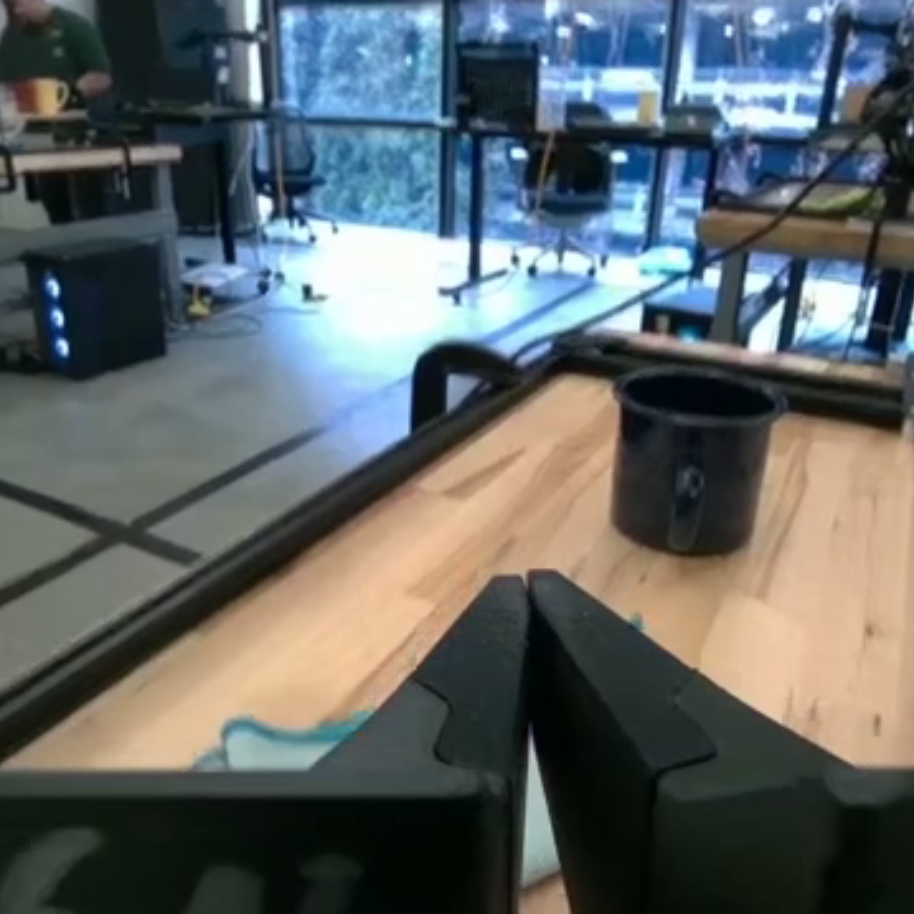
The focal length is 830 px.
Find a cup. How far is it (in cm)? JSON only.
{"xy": [39, 92], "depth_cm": 317.2}
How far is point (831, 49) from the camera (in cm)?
315.4
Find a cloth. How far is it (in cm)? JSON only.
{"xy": [260, 747], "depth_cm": 32.2}
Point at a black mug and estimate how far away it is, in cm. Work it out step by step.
Location: (671, 473)
Edge pixels: (617, 443), (759, 480)
Size in the image = √((759 - 617)² + (480 - 443)²) = 147 px
Physical size ≈ 8.6 cm
Distance = focal length × physical size / size in the image = 830 × 8.6 / 147 = 48.6 cm
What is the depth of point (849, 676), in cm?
39.6
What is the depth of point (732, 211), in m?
2.040
